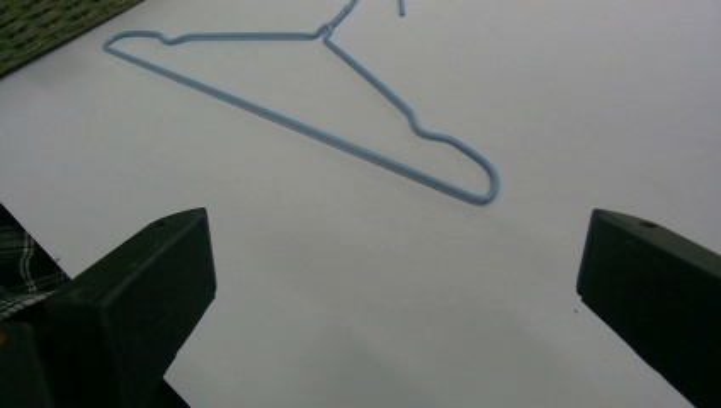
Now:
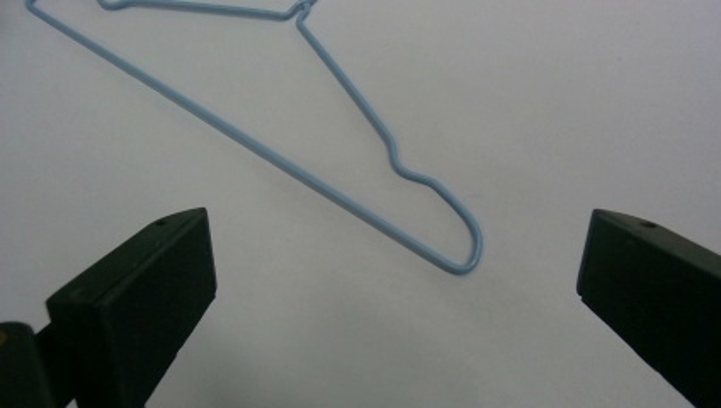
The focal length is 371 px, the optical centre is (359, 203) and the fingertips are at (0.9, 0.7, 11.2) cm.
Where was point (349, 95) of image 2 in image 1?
[372, 85]
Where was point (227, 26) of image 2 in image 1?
[265, 46]
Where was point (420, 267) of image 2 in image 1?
[446, 202]
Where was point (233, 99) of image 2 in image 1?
[274, 95]
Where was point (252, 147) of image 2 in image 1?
[292, 126]
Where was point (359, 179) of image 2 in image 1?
[386, 142]
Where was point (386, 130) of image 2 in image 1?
[405, 104]
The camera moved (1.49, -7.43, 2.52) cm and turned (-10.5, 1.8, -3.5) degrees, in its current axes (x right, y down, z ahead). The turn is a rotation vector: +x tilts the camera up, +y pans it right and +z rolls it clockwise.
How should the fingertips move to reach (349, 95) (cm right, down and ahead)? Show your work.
Same point in image 1: (372, 85)
Lens distortion: small
With the camera's turn undone = (372, 85) rotated by (10.5, -1.8, 3.5) degrees = (371, 6)
Parallax in y = 6 - 95 = -89 px
Pixels from centre = 6 - 203 = -197 px
Depth = (focal length * move down - pixels from centre * move ahead) / parallax = (371 * (-7.43) - (-197) * 2.52) / (-89) = (-2756.53 - (-496.44)) / (-89) = -2260.09 / (-89) = 25.4 cm
Right of the camera = (x - centre x) * depth / focal length = (349 - 359) * 25.4 / 371 = -0.7 cm
Down from the camera = (y - centre y) * depth / focal length = (95 - 203) * 25.4 / 371 = -7.4 cm
From the fingertips = (right, down, depth) - fingertips = (-0.7, -7.4, 25.4) - (0.9, 0.7, 11.2) = (-1.6, -8.1, 14.2) cm
Between the fingers? no
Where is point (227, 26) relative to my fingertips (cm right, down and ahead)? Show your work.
Same point in image 1: (265, 46)
Lens distortion: small
With the camera's turn undone = (265, 46) rotated by (10.5, -1.8, 3.5) degrees = (255, -51)
Parallax in y = -51 - 26 = -77 px
Pixels from centre = -51 - 203 = -254 px
Depth = (focal length * move down - pixels from centre * move ahead) / parallax = (371 * (-7.43) - (-254) * 2.52) / (-77) = (-2756.53 - (-640.08)) / (-77) = -2116.45 / (-77) = 27.5 cm
Right of the camera ≈ -9.9 cm
Down from the camera ≈ -13.3 cm
From the fingertips = (right, down, depth) - fingertips = (-9.9, -13.3, 27.5) - (0.9, 0.7, 11.2) = (-10.8, -14.0, 16.3) cm
Between the fingers? no
